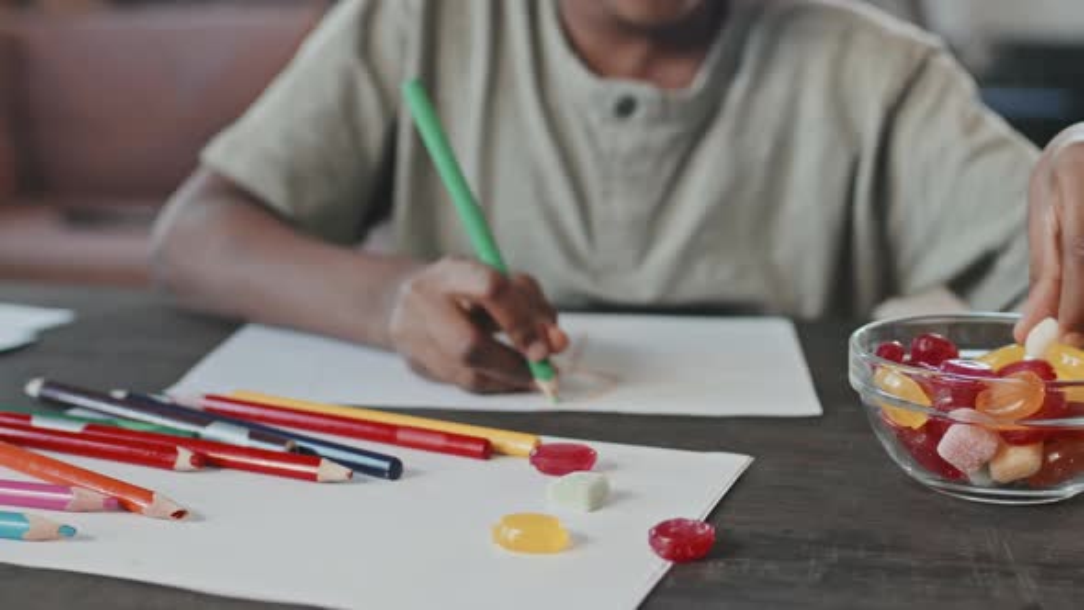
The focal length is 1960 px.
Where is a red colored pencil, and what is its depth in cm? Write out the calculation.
Pixel: (346, 425)
Opposite edges: (180, 399), (489, 451)
Apparent size = √((489 − 180)² + (451 − 399)²) = 313 px
Actual size ≈ 12.9 cm
Distance = focal length × actual size / apparent size = 1960 × 12.9 / 313 = 80.8 cm
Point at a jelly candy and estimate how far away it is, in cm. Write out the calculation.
Pixel: (530, 533)
Opposite edges: (493, 530), (566, 537)
Apparent size = √((566 − 493)² + (537 − 530)²) = 73 px
Actual size ≈ 2.6 cm
Distance = focal length × actual size / apparent size = 1960 × 2.6 / 73 = 69.8 cm
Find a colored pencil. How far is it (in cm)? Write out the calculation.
Pixel: (228, 454)
Opposite edges: (0, 414), (350, 476)
Apparent size = √((350 − 0)² + (476 − 414)²) = 355 px
Actual size ≈ 13.9 cm
Distance = focal length × actual size / apparent size = 1960 × 13.9 / 355 = 76.7 cm
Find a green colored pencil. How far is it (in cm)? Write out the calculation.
Pixel: (465, 204)
Opposite edges: (410, 83), (553, 399)
Apparent size = √((553 − 410)² + (399 − 83)²) = 347 px
Actual size ≈ 16.6 cm
Distance = focal length × actual size / apparent size = 1960 × 16.6 / 347 = 93.8 cm
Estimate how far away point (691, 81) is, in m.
1.181
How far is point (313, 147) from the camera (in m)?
1.132
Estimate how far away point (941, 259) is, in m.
1.125
